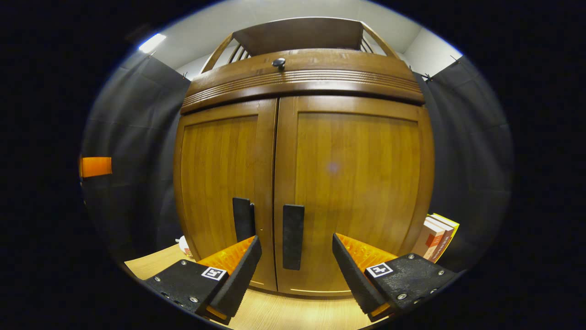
Prompt: What distance separates the shoe cabinet @ (x=302, y=183) from the camera in cm?
Response: 23.7 centimeters

Prompt: What's the range from the camera to the spot at pixel (x=185, y=113) in cm?
Response: 29.5 centimeters

Prompt: How far back from the lens is the spot at pixel (x=186, y=135) in cm?
Response: 29.8 centimeters

Prompt: Of the two, the spot at pixel (x=293, y=187) and the spot at pixel (x=198, y=196), which is closest to the camera?
Response: the spot at pixel (x=293, y=187)

Prompt: Tell me the distance from the viewpoint to the spot at pixel (x=284, y=87). Report lengths in cm.
Response: 22.5 centimeters

